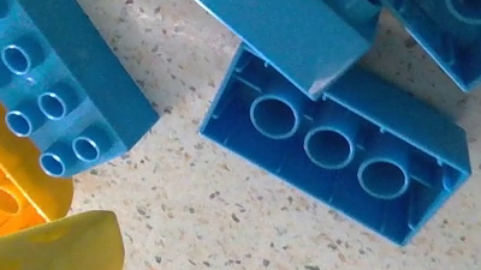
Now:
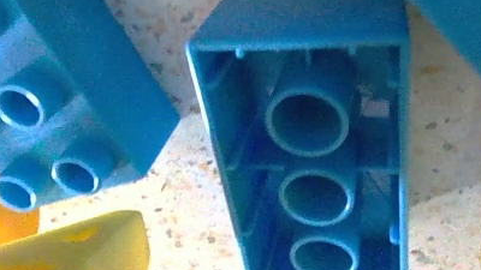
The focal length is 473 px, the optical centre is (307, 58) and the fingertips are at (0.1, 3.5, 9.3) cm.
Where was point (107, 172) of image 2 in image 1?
[105, 145]
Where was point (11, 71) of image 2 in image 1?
[48, 84]
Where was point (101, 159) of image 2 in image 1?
[101, 137]
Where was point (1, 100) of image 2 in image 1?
[42, 101]
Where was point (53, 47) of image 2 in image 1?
[71, 69]
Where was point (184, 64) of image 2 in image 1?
[156, 80]
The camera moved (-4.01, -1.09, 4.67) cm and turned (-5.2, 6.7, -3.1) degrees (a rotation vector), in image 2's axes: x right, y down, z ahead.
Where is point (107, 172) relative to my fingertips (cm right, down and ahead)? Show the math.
Match in image 1: (105, 145)
Lens distortion: small
With the camera's turn undone = (105, 145) rotated by (5.2, -6.7, 3.1) degrees = (35, 92)
Shift in y = 92 - 172 = -80 px
Pixels from centre = 92 - 58 = 34 px
Depth = (focal length * move down - pixels from centre * move ahead) / shift = (473 * (-1.09) - 34 * 4.67) / (-80) = (-515.57 - 158.78) / (-80) = -674.35 / (-80) = 8.4 cm
Right of the camera = (x - centre x) * depth / focal length = (107 - 307) * 8.4 / 473 = -3.6 cm
Down from the camera = (y - centre y) * depth / focal length = (172 - 58) * 8.4 / 473 = 2.0 cm
From the fingertips = (right, down, depth) - fingertips = (-3.6, 2.0, 8.4) - (0.1, 3.5, 9.3) = (-3.7, -1.5, -0.9) cm
Between the fingers? maybe
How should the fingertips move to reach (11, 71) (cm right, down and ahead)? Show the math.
Match in image 1: (48, 84)
Lens distortion: small
With the camera's turn undone = (48, 84) rotated by (5.2, -6.7, 3.1) degrees = (-29, 25)
Shift in y = 25 - 71 = -46 px
Pixels from centre = 25 - 58 = -33 px
Depth = (focal length * move down - pixels from centre * move ahead) / shift = (473 * (-1.09) - (-33) * 4.67) / (-46) = (-515.57 - (-154.11)) / (-46) = -361.46 / (-46) = 7.9 cm
Right of the camera = (x - centre x) * depth / focal length = (11 - 307) * 7.9 / 473 = -4.9 cm
Down from the camera = (y - centre y) * depth / focal length = (71 - 58) * 7.9 / 473 = 0.2 cm
From the fingertips = (right, down, depth) - fingertips = (-4.9, 0.2, 7.9) - (0.1, 3.5, 9.3) = (-5.0, -3.3, -1.4) cm
Between the fingers? no
